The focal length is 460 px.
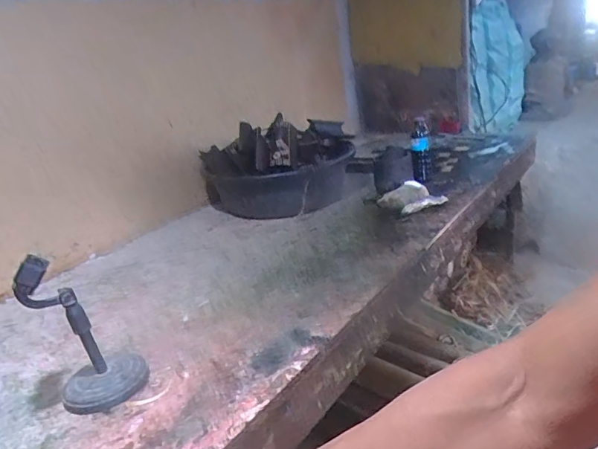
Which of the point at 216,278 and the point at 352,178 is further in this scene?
the point at 352,178

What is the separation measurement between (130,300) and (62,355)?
17.5cm

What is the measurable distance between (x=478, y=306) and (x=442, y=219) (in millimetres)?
647

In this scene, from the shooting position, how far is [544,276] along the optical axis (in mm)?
1837

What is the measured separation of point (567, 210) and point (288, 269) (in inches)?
64.16

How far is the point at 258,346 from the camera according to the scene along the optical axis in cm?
67.1

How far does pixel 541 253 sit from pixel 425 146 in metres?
0.860

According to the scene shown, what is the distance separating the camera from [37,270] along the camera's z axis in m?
0.523

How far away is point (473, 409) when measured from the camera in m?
0.326

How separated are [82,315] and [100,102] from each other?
0.517 metres

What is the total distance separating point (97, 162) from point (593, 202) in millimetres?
2078

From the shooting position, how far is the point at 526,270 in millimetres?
1790

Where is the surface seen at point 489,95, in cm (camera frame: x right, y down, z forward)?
(107.6, -72.8, 259.1)

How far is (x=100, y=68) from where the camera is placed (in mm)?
811

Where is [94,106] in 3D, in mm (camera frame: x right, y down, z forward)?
(-413, -239, 930)

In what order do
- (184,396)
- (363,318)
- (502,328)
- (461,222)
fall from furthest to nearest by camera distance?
(502,328), (461,222), (363,318), (184,396)

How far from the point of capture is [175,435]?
0.522m

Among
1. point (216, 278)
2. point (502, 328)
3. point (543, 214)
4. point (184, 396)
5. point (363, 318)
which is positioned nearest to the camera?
point (184, 396)

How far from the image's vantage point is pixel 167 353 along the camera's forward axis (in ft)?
2.248

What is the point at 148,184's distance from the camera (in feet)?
3.928

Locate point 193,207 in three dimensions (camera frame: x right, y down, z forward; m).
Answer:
(-0.323, -0.051, 1.399)

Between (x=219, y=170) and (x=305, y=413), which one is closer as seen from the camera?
(x=305, y=413)
